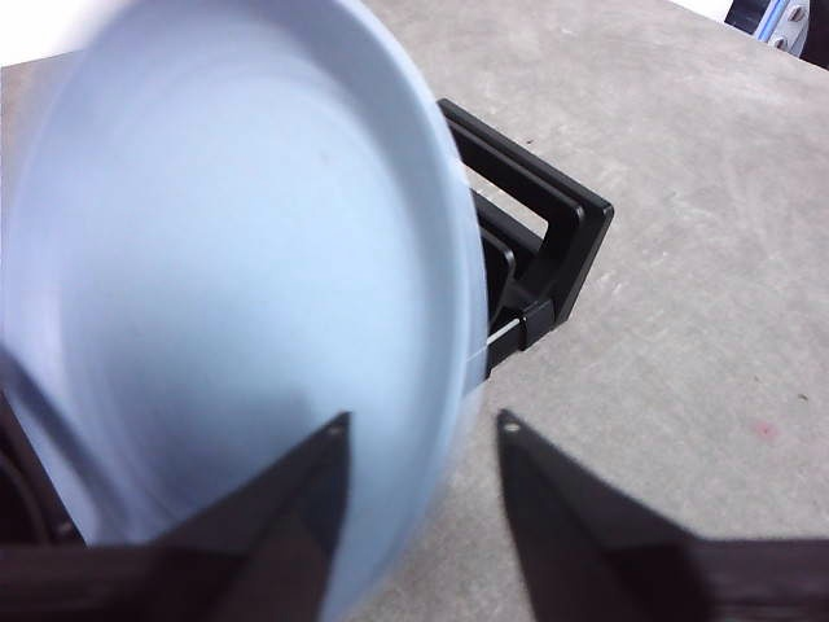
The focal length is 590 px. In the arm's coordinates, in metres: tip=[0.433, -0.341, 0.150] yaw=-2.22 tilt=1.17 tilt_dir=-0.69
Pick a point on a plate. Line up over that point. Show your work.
Plate: pixel (242, 262)
Spot straight below the gripper: (421, 443)
Error right in the picture ≈ -0.053 m
Error up in the picture ≈ 0.056 m
Picture right, in the arm's axes = (cos(yaw), sin(yaw)) = (cos(-2.22), sin(-2.22)) = (-0.605, -0.797)
Picture up, in the arm's axes = (-sin(yaw), cos(yaw)) = (0.797, -0.605)
Move = error right × picture right + error up × picture up = -0.053 × (-0.605, -0.797) + 0.056 × (0.797, -0.605) = (0.077, 0.008) m
Goal = tip + move = (0.433, -0.341) + (0.077, 0.008) = (0.510, -0.333) m
Length of the move = √(0.077² + 0.008²) = 0.077 m
Lined up before the move (within 0.02 m)? 0.077 ≥ 0.02, so no
